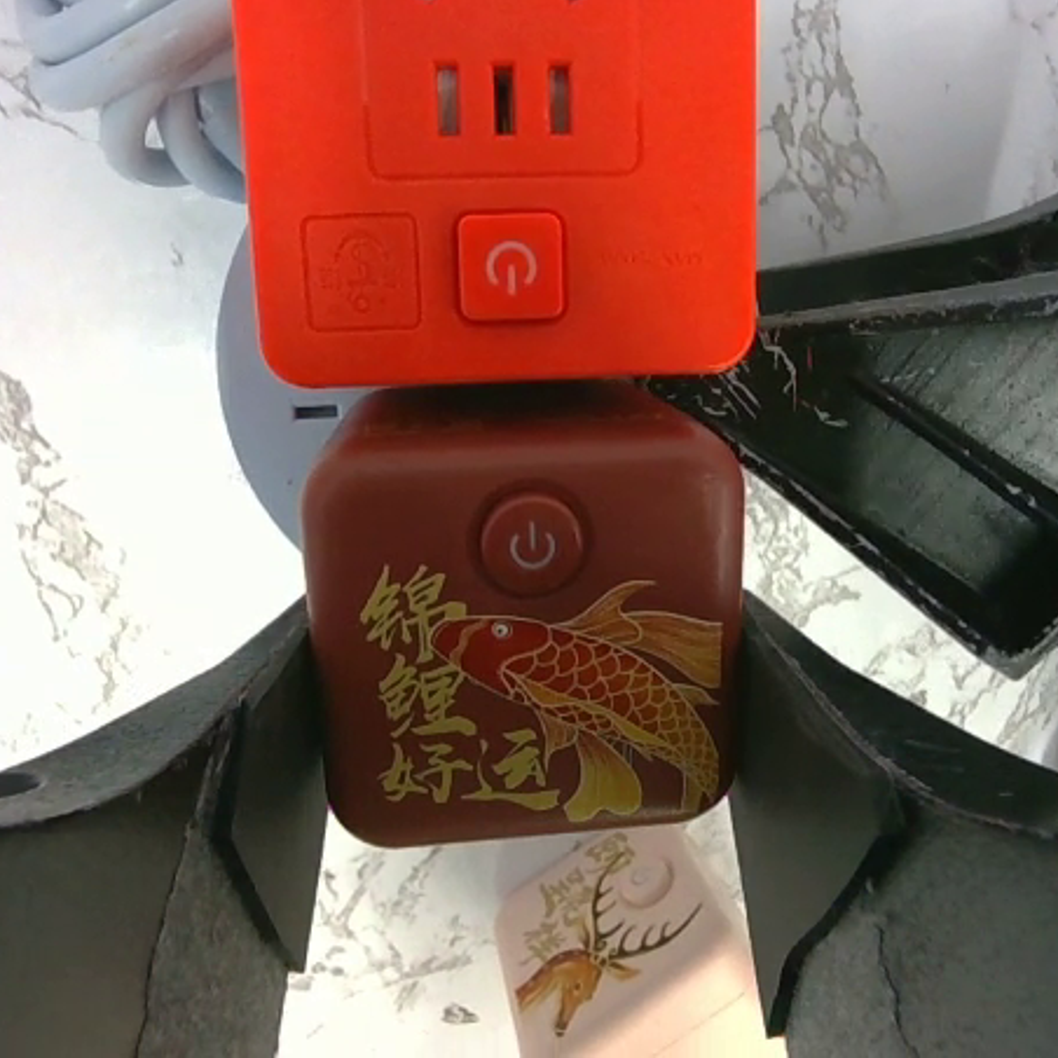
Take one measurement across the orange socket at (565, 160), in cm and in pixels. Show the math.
Physical size: about 5.7 cm
Edges: (246, 160), (752, 160)
Size in the image = 752 - 246 = 506 px
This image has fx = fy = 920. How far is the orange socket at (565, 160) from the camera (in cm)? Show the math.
Distance = focal length * physical size / size in the image = 920 * 5.7 / 506 = 10.4 cm
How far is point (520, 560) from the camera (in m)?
0.11
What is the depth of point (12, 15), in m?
0.18
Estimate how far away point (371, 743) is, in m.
0.12
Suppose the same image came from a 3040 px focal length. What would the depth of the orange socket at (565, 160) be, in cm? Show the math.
Distance = focal length * physical size / size in the image = 3040 * 5.7 / 506 = 34.2 cm
